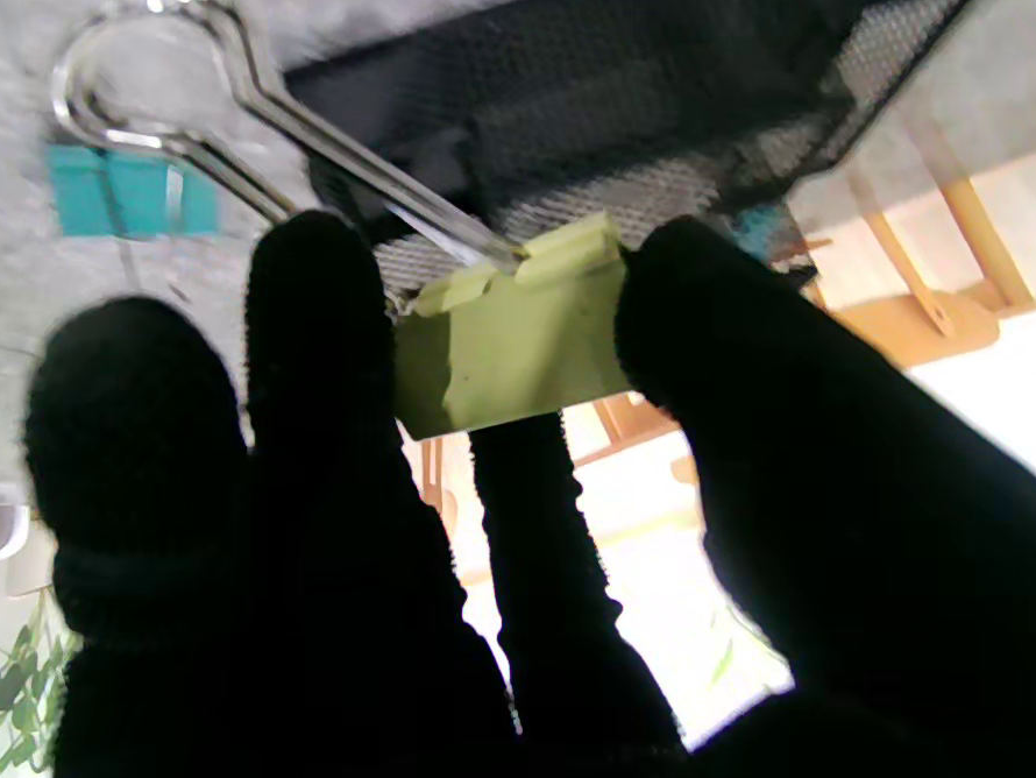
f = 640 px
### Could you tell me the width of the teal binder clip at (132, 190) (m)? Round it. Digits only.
0.03

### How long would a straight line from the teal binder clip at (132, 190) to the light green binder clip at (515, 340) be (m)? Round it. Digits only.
0.16

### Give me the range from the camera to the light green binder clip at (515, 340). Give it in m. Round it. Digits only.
0.11

